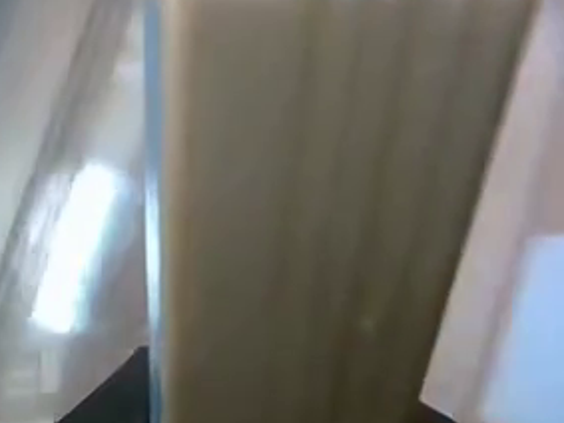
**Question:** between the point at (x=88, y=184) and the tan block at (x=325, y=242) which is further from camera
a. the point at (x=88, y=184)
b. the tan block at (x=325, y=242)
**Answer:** a

